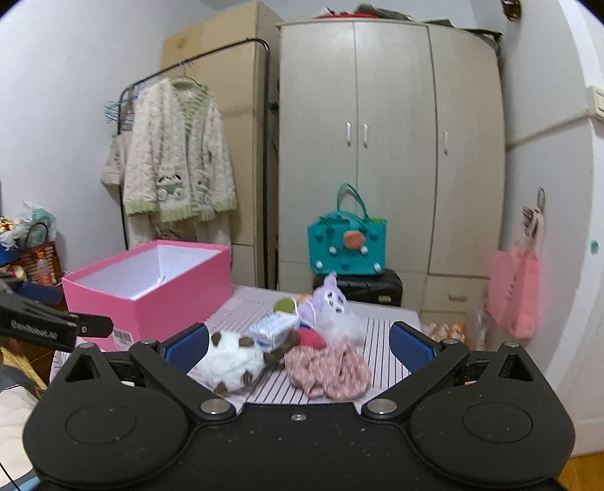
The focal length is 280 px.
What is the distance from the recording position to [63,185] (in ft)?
3.365

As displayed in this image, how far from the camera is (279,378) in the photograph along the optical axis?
0.343 metres

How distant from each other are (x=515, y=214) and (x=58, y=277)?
192.3cm

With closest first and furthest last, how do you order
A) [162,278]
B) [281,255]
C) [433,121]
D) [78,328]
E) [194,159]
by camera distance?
[78,328], [162,278], [433,121], [194,159], [281,255]

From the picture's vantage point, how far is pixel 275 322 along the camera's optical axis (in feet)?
1.342

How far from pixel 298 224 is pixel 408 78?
2.675 ft

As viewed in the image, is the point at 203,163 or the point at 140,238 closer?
the point at 140,238

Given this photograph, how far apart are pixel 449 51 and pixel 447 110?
296 mm

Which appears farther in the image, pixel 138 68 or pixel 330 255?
pixel 138 68

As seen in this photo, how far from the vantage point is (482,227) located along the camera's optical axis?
102.0 cm

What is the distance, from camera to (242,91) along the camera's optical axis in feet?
3.956

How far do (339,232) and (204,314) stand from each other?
65.7 centimetres

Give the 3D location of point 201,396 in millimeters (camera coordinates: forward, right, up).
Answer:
(64, -25, -35)

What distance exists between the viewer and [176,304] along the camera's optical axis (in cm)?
40.2

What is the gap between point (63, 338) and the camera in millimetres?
144

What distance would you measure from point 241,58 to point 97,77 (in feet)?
2.697

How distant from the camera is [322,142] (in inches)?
43.55

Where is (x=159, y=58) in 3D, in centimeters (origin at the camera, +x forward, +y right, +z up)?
(130.6, -89.8, 132.1)

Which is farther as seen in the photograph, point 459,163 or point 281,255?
point 281,255

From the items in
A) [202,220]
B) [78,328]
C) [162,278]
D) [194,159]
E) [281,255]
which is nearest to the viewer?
[78,328]

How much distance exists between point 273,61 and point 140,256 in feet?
4.201

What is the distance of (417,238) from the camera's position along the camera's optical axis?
1114 millimetres

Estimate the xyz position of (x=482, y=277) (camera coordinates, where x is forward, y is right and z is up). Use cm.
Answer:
(107.6, 83.2, -7.0)
